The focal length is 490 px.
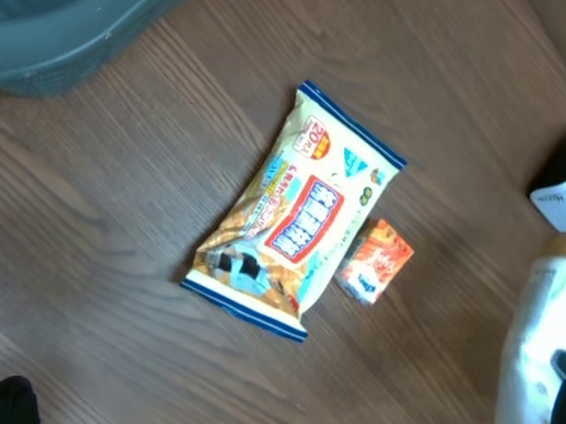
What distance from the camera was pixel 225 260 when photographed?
440 mm

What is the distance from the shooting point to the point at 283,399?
1.586ft

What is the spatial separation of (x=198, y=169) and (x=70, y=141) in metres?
0.111

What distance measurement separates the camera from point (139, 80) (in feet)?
1.430

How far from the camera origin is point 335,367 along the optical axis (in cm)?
50.5

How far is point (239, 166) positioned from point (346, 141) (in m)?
0.106

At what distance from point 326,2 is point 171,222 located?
272 mm

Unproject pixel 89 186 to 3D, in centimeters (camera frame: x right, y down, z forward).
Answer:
(-16.5, -2.2, 42.1)

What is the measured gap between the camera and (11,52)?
0.293 meters

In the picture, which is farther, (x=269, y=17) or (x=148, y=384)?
(x=269, y=17)

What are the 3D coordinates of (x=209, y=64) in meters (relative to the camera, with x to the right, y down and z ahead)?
(-0.068, -0.136, 0.459)

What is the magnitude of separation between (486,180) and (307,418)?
0.341 meters

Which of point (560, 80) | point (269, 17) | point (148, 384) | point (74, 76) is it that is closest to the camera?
point (74, 76)

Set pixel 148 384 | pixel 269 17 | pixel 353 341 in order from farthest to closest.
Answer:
pixel 353 341 > pixel 269 17 > pixel 148 384

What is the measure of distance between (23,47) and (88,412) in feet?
0.983

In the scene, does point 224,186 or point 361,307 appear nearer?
point 224,186

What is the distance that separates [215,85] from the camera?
46.1 cm

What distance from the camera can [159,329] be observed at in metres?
0.440

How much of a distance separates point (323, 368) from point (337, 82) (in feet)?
0.969

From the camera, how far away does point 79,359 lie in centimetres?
41.6

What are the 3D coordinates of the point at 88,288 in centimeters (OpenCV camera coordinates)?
(-16.7, 6.6, 41.9)

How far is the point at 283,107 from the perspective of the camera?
48.6cm

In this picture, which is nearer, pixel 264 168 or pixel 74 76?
pixel 74 76
